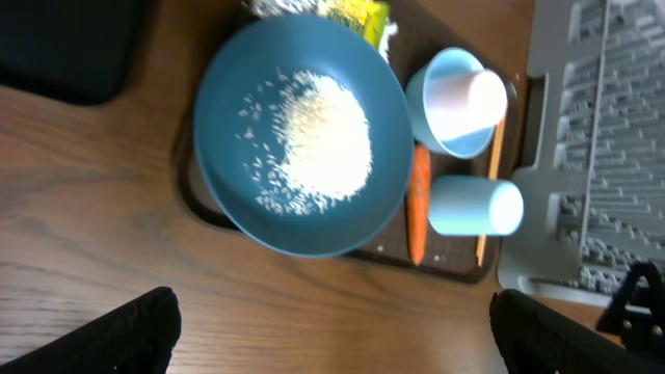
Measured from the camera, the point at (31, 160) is 8.8 in away.
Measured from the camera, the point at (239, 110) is 11.4 in away.
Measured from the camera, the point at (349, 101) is 13.4 in away.
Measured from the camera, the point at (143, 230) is 10.1 in away.
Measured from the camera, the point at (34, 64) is 8.8 in away.
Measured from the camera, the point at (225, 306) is 11.4 in away.
